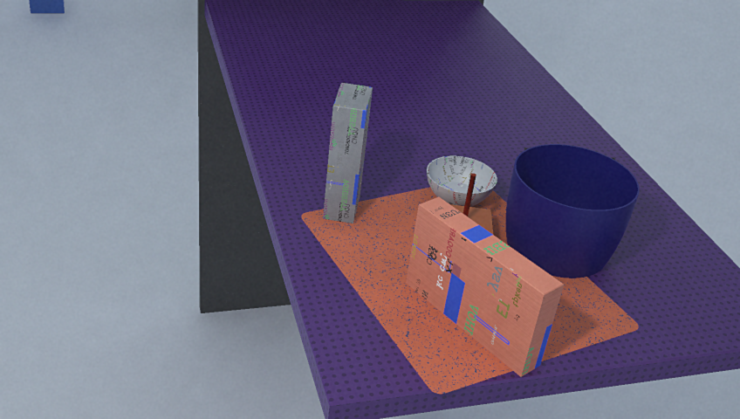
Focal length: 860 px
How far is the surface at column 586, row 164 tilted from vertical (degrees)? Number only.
1
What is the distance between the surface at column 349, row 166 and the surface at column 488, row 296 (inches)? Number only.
9.1
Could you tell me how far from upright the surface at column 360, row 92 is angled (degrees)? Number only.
90
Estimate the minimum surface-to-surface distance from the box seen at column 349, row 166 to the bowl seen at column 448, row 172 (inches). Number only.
3.1
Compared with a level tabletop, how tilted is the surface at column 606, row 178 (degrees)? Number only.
89
